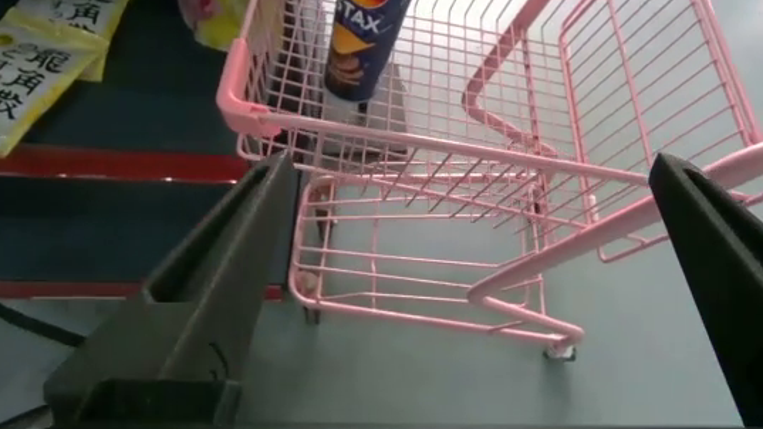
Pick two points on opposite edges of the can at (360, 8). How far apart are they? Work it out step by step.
Physical size ≈ 6.4 cm
Opposite edges: (336, 2), (402, 20)
Size in the image = √((402 - 336)² + (20 - 2)²) = 68 px
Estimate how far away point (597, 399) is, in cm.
106.0
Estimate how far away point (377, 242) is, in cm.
111.4
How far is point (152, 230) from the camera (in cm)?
92.1
